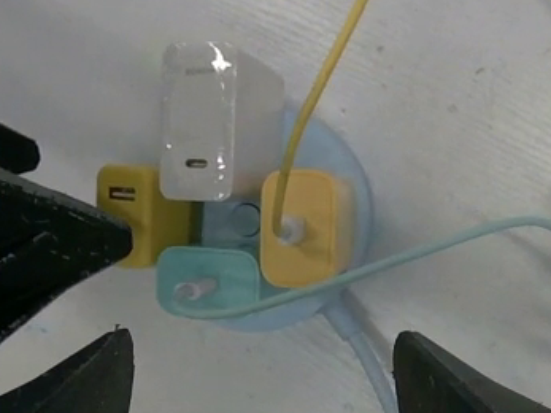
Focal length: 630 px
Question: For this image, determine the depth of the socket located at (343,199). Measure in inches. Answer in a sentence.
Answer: From the viewpoint of this photo, the socket located at (343,199) is 9.3 in away.

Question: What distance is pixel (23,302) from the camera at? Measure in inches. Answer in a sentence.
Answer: The camera sees pixel (23,302) at a depth of 7.4 in.

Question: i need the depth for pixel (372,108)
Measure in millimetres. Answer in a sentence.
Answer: Pixel (372,108) appears at a camera distance of 287 mm.

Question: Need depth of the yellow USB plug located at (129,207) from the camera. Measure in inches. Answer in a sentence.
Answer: The z-distance from the camera to the yellow USB plug located at (129,207) is 9.5 in.

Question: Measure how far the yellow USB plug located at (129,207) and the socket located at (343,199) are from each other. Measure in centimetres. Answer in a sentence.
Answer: The yellow USB plug located at (129,207) and the socket located at (343,199) sit about 8.2 cm from each other.

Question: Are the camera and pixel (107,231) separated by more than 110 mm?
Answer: yes

